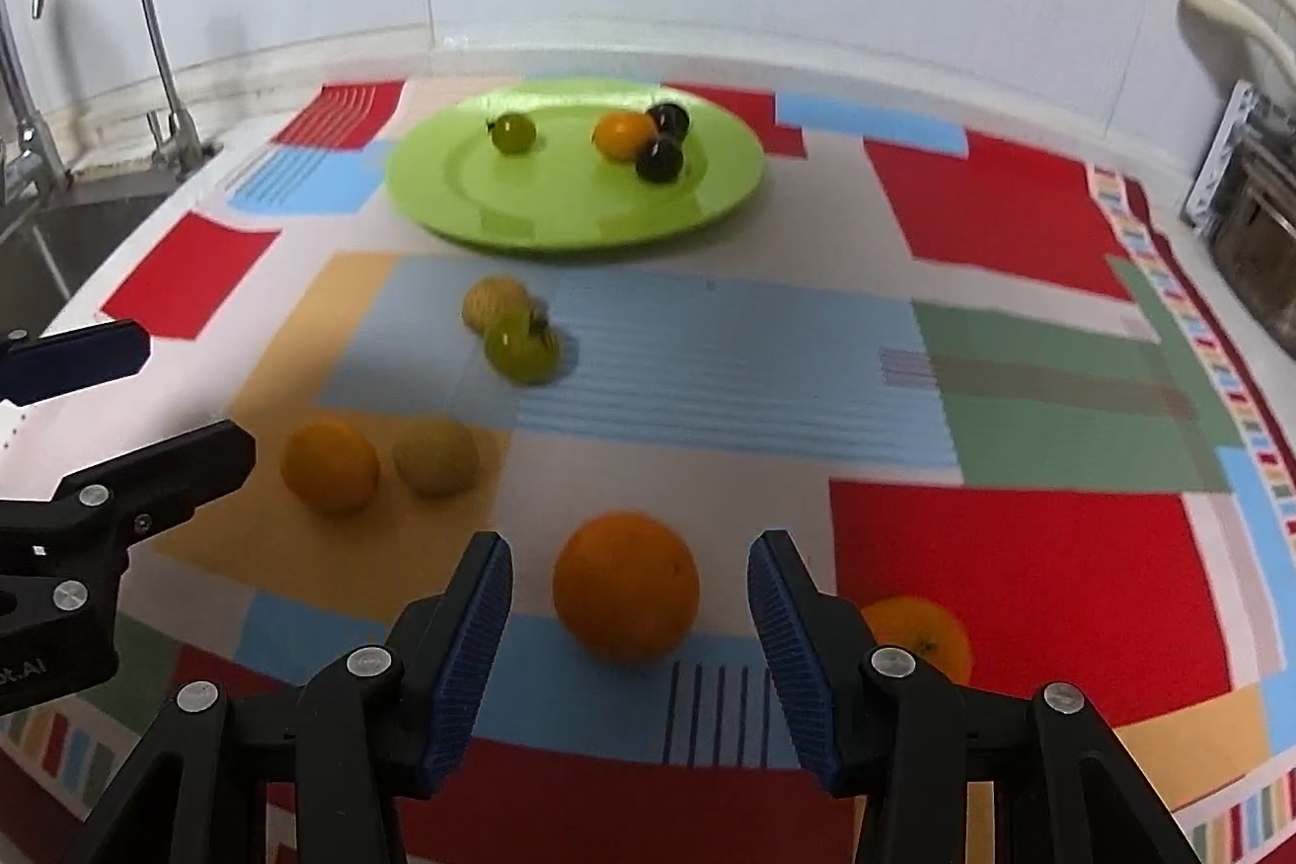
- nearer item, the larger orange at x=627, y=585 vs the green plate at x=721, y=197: the larger orange
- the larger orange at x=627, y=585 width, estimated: 3.8 cm
